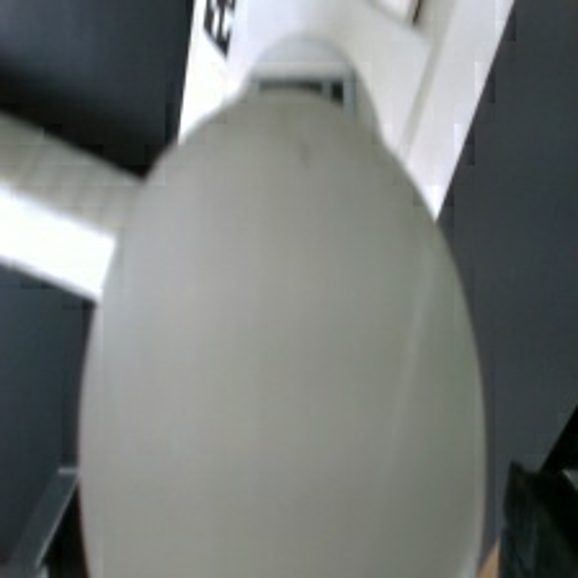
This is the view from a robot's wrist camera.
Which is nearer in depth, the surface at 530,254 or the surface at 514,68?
surface at 514,68

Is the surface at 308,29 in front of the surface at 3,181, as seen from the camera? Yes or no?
yes

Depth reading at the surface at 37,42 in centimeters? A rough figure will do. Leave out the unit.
17

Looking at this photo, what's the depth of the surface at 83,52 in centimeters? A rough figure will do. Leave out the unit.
18

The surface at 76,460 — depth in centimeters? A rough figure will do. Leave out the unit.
26

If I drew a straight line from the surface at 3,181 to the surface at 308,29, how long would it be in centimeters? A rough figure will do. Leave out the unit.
13

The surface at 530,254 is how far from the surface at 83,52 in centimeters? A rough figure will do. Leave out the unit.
23

